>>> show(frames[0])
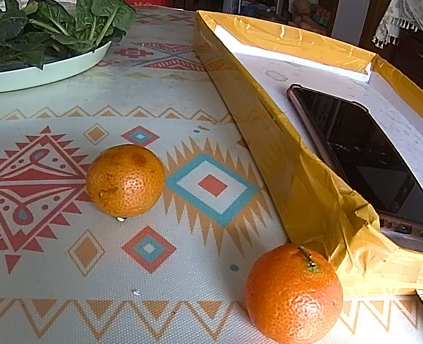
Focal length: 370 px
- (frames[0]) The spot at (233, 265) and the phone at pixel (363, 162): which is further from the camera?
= phone at pixel (363, 162)
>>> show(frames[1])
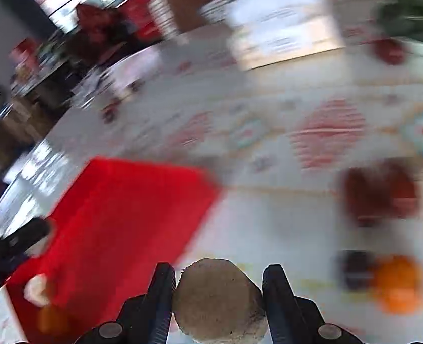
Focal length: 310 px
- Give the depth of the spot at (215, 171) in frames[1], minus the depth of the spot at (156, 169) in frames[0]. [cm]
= 16.7
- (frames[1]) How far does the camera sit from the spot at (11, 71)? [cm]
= 443.6
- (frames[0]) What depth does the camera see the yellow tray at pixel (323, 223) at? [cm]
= 14.6
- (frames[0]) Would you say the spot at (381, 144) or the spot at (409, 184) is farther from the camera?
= spot at (381, 144)
